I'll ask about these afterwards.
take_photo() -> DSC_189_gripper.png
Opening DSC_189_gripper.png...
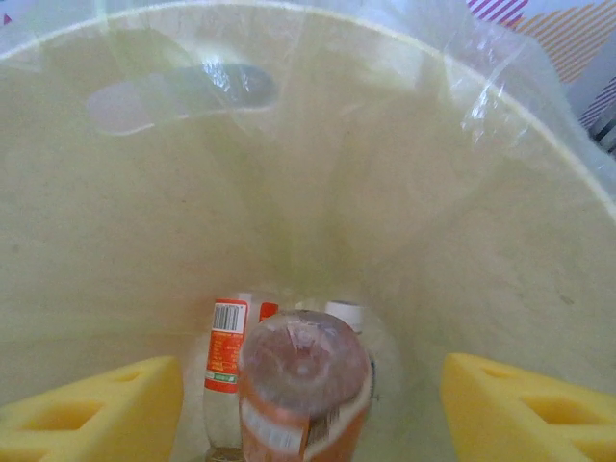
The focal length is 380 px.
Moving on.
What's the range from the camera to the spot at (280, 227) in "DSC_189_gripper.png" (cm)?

27.6

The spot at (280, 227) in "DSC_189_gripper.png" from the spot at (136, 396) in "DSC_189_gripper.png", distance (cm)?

20.8

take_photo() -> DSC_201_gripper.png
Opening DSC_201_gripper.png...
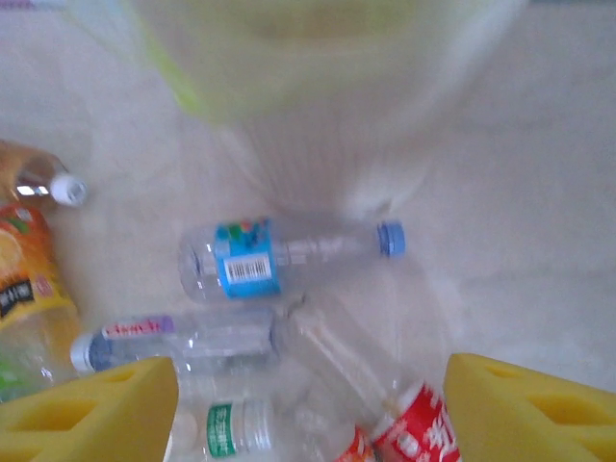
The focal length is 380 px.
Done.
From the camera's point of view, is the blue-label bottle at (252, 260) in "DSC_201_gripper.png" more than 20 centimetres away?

yes

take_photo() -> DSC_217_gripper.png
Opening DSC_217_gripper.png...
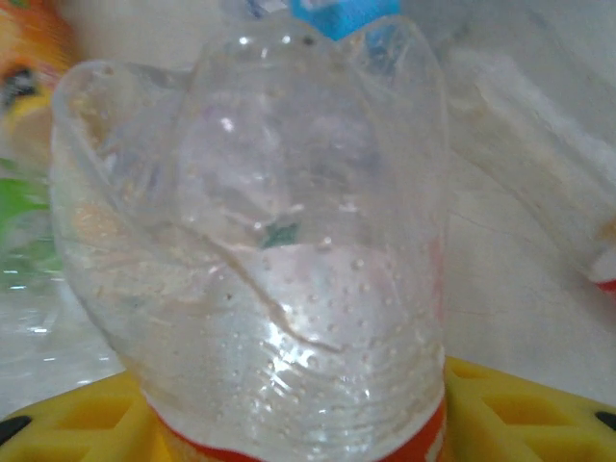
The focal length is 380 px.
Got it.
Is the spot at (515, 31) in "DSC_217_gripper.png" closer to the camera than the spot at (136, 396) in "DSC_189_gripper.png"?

no

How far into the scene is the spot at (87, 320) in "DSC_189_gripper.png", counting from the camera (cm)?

24.1

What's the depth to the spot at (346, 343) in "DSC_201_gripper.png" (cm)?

30.5

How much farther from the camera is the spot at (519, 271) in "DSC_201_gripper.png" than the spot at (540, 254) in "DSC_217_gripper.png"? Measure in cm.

17.0

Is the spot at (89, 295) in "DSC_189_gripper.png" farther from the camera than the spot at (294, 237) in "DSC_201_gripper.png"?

no

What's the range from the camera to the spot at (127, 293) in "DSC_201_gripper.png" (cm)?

38.4

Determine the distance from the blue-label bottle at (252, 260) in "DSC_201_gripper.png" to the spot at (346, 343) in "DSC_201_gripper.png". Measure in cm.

10.2

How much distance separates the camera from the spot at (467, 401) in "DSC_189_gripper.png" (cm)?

7.9

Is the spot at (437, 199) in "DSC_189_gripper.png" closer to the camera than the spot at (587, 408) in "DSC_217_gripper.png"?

no

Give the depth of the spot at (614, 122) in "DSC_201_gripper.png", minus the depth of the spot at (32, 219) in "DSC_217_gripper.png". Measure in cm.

16.3

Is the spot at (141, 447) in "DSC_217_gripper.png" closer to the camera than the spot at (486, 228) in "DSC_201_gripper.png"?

yes

